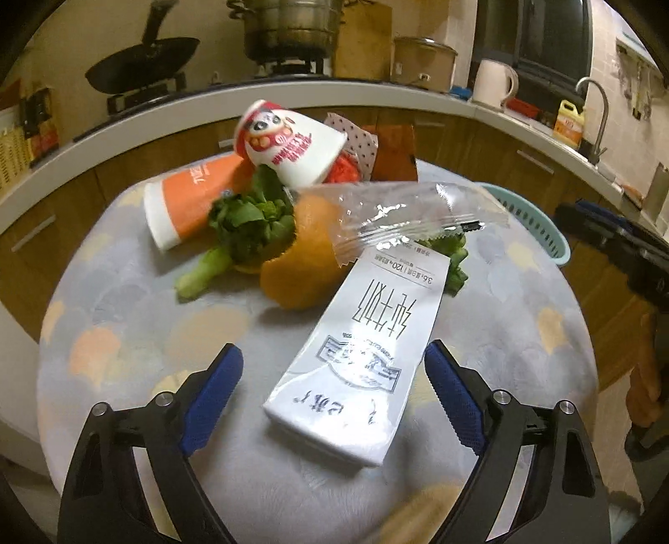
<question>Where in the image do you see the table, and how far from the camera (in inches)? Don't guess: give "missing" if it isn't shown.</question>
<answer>[125, 327], 5 inches</answer>
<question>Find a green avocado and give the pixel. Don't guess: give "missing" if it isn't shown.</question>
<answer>missing</answer>
